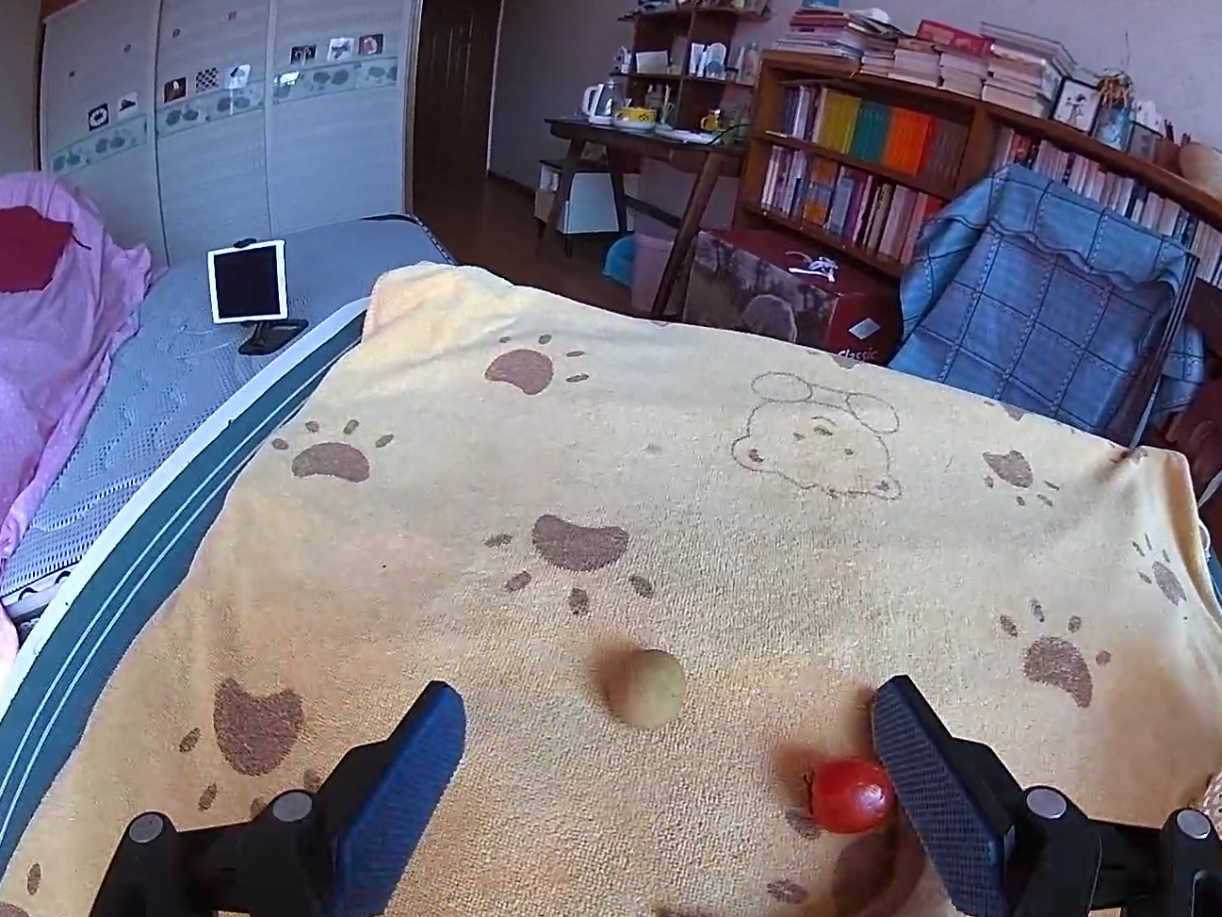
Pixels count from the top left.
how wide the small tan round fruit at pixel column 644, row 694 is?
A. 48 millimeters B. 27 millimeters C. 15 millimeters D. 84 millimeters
B
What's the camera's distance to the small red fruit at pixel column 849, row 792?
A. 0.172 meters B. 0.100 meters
A
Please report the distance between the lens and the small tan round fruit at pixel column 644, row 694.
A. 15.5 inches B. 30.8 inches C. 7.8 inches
C
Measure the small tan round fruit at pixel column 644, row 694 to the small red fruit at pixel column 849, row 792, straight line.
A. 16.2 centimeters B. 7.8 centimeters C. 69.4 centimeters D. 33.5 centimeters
B
